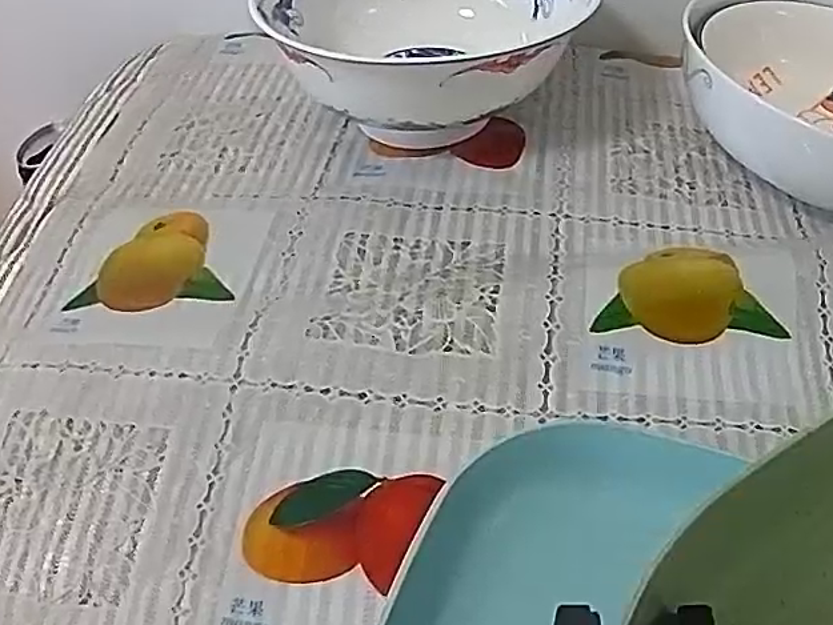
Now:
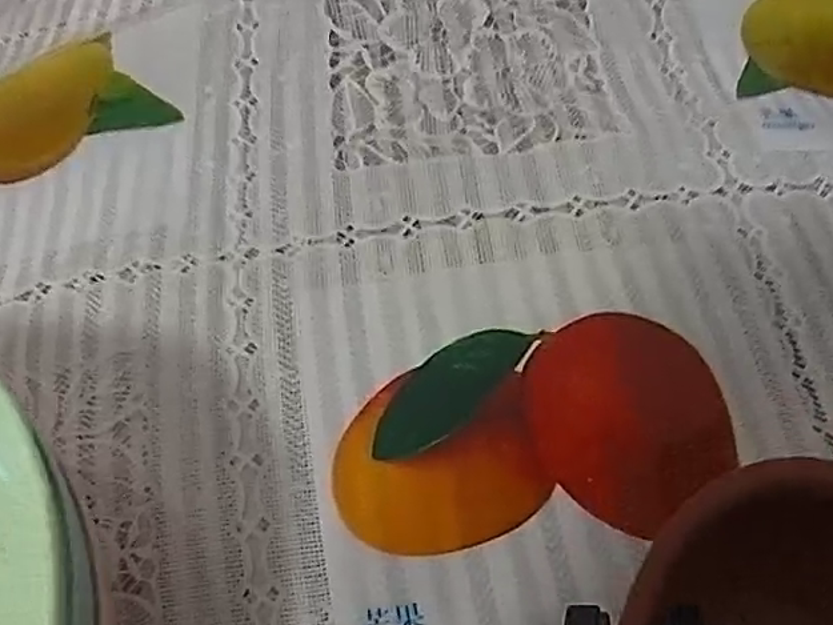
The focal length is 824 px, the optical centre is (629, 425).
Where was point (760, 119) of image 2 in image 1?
out of view
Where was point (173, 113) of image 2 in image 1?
[784, 332]
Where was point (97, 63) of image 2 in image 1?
[724, 277]
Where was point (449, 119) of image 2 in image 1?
out of view
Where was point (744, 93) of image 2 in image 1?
out of view
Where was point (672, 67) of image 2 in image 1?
out of view
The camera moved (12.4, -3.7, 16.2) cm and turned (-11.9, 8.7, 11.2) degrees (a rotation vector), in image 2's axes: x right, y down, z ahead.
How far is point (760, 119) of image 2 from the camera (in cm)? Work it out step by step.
In image 1: out of view, so can't triangulate
Estimated depth ≈ 22.4 cm
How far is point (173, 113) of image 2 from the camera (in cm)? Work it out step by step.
In image 1: (784, 332)
Lens distortion: too large to triangulate
Estimated depth ≈ 18.9 cm
